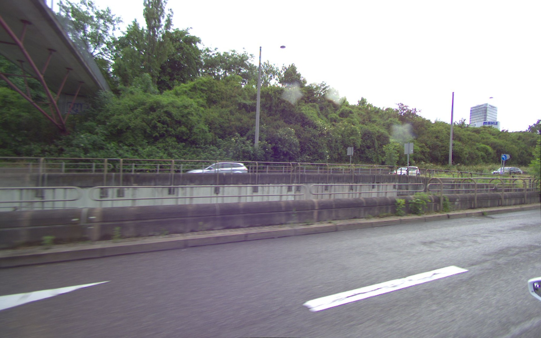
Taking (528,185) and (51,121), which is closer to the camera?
(528,185)

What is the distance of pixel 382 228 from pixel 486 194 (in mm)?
8251

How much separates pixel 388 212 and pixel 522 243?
3.50 metres

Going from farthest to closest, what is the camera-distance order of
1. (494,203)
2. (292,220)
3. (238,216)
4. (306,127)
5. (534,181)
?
1. (306,127)
2. (534,181)
3. (494,203)
4. (292,220)
5. (238,216)

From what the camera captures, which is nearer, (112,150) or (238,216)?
(238,216)

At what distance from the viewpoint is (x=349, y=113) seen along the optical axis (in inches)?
1461

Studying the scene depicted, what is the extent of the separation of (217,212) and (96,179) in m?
9.53

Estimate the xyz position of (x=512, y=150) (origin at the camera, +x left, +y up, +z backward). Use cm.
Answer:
(-4437, 367, -5124)

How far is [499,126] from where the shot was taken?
199 ft

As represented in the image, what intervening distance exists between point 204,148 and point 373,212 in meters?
18.1

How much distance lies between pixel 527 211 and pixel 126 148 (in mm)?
24107

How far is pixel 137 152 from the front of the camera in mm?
21730

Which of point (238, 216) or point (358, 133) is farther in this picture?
point (358, 133)

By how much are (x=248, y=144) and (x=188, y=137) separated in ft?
17.2

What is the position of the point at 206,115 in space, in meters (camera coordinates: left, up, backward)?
(6.15, 4.96, -25.69)

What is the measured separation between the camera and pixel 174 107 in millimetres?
24173

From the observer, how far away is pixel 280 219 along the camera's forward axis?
7.21 metres

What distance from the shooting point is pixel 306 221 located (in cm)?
742

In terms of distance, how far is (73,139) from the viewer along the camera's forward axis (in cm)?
1940

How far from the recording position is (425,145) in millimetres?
40706

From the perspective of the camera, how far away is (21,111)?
751 inches

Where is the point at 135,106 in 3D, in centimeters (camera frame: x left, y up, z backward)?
(1164, 525, -2351)

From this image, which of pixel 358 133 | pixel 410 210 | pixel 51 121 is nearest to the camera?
pixel 410 210
